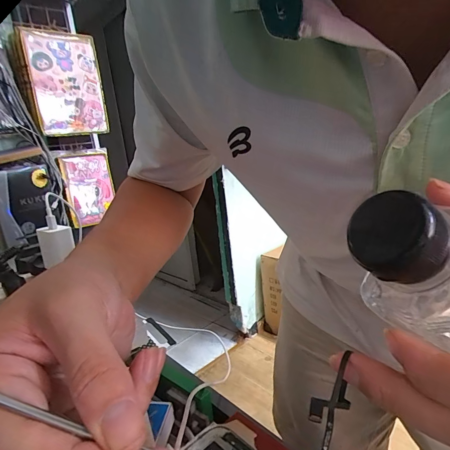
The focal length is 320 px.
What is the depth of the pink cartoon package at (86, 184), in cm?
104.2
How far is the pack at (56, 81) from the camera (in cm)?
91.6
